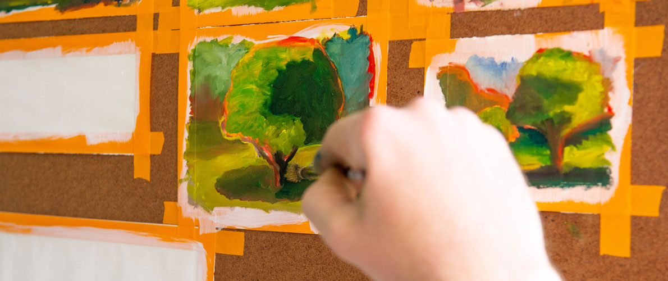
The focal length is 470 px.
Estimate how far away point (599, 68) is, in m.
0.248
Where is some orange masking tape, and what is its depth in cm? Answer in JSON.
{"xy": [143, 91], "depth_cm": 31.1}
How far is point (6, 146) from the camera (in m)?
0.342
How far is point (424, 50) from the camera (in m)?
0.269
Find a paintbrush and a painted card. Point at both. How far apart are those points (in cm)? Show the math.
Paintbrush: pixel (314, 172), depth ≈ 28.0 cm
Painted card: pixel (267, 113), depth ≈ 28.7 cm
Difference in the image plane ≈ 4.6 cm
Depth difference = 28.7 − 28.0 = 0.7 cm
Straight-line distance = √(difference in the image plane² + depth difference²) = √(4.6² + 0.7²) = 4.7 cm
